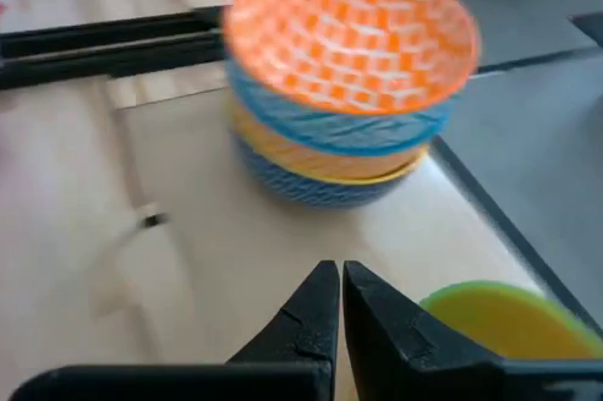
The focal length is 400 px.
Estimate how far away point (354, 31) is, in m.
0.208
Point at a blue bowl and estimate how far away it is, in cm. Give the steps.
Pixel: (343, 135)
Edge pixels: (238, 98), (433, 134)
Span in the image = sqrt((433 - 238)^2 + (134 - 98)^2) = 198 px
True span: about 8.9 cm
Distance from the camera = focal length * true span / span in the image = 400 * 8.9 / 198 = 18.0 cm
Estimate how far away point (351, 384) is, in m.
0.193
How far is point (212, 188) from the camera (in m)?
0.234
